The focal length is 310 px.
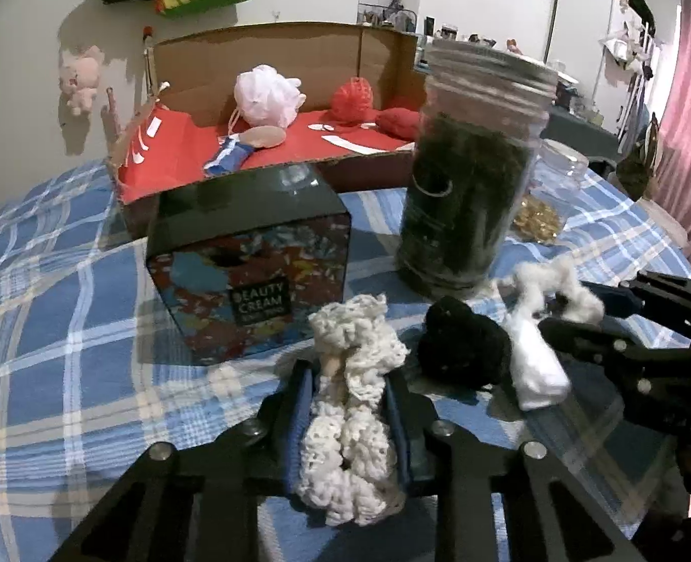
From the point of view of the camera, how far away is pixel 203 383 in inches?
4.60

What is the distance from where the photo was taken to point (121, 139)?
0.161 m

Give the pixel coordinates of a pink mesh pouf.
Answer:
(267,97)

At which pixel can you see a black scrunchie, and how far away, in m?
[462, 345], 0.111 m

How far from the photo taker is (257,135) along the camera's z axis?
0.290 meters

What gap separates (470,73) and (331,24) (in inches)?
14.20

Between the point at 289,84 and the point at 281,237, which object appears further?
the point at 289,84

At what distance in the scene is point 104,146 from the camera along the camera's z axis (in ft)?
2.852

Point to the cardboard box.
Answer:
[265, 49]

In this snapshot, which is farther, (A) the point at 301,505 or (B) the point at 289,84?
(B) the point at 289,84

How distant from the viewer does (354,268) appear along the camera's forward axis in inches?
6.87

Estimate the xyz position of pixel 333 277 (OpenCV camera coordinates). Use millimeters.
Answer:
(-4, -1, 118)

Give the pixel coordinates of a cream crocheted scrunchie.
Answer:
[353,411]

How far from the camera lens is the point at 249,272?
100 mm

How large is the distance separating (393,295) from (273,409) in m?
0.093

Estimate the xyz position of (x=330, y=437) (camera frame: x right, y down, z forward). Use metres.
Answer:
(-0.005, 0.047, 0.085)

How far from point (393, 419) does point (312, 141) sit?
0.967ft

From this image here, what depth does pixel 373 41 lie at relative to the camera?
0.352m

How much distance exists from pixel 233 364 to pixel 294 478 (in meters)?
0.069

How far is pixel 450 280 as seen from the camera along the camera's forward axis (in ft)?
0.503

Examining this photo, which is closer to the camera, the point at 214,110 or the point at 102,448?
the point at 102,448
